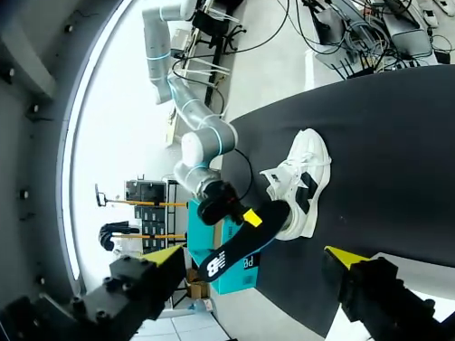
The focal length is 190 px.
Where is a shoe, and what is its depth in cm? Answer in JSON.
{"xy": [299, 178], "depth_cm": 42.9}
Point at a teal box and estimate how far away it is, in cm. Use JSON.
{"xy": [240, 278], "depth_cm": 61.5}
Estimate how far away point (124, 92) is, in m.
2.497
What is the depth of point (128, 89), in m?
2.534
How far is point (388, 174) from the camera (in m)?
0.319
